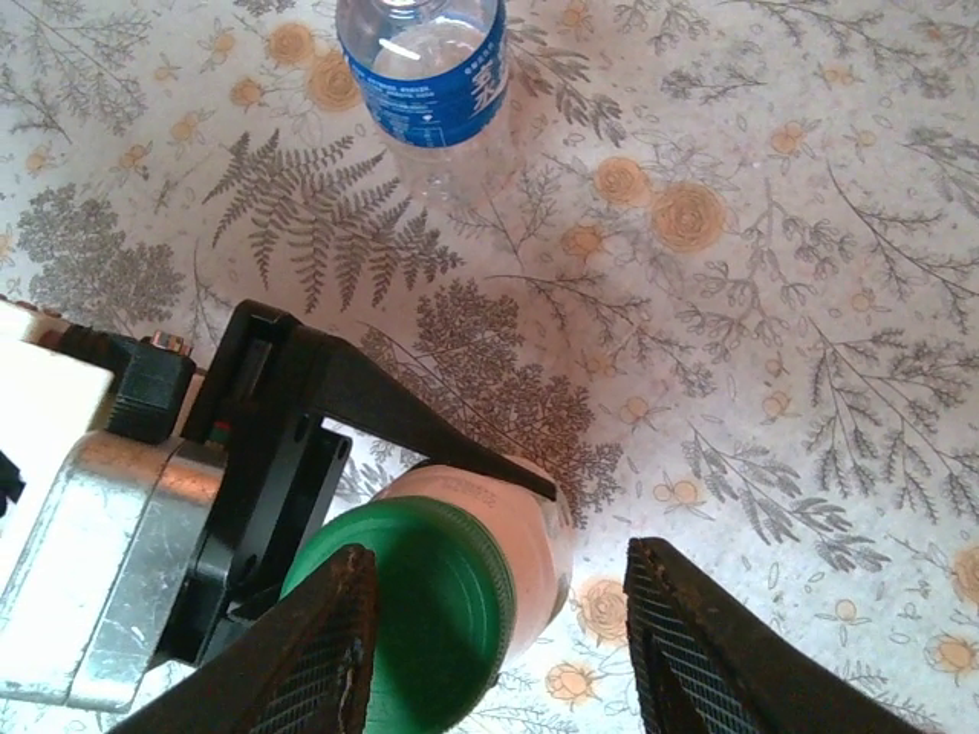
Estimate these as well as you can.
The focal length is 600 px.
> Lowering the maximum range of a depth filter until one of the green cap near (x=444, y=572) or the bottle near (x=426, y=60) is dropped, which goes first?
the bottle
> Leaving out the nearer of the bottle near (x=426, y=60) and the green cap near (x=444, y=572) to the camera, is the green cap near (x=444, y=572) the one left?
no
